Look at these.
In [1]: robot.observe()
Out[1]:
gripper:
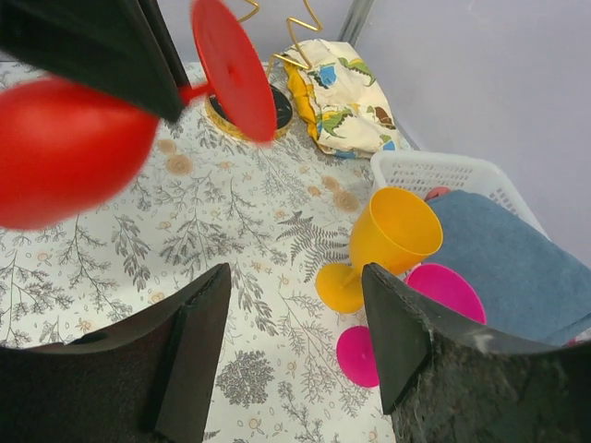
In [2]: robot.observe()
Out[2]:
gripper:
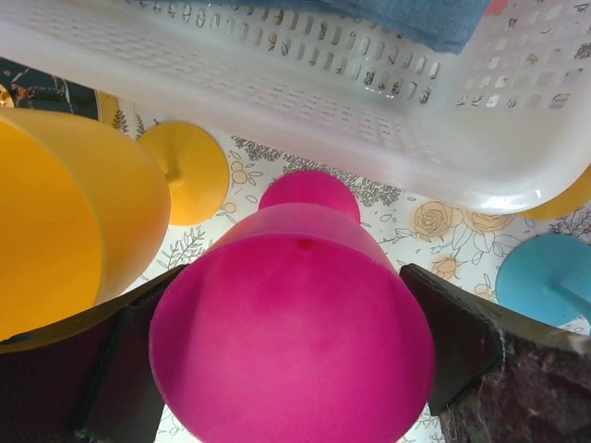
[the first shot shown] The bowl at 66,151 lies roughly 13 centimeters from the fingertips.
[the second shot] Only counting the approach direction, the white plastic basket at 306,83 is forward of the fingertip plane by 14 centimeters.
